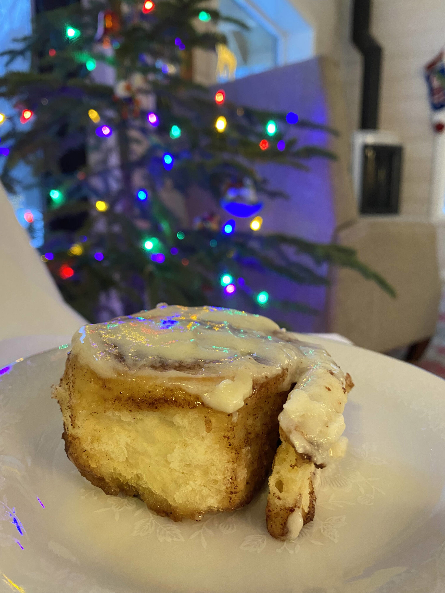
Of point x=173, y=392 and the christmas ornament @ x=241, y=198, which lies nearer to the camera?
point x=173, y=392
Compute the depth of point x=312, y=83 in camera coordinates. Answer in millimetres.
956
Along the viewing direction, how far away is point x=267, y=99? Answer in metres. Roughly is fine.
1.11
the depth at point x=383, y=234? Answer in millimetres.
1017
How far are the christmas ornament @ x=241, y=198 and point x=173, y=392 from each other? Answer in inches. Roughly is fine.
28
